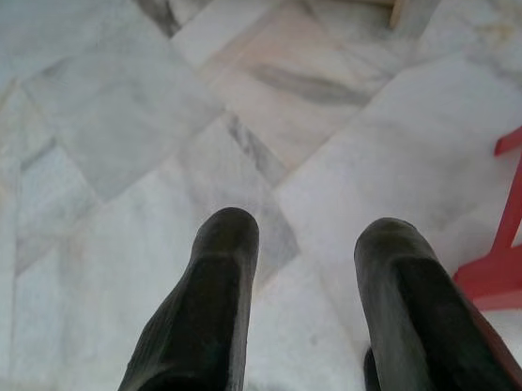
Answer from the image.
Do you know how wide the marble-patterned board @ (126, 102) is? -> That'd be about 32.2 centimeters.
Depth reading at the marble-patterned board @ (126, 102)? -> It's roughly 83.3 centimeters from the lens.
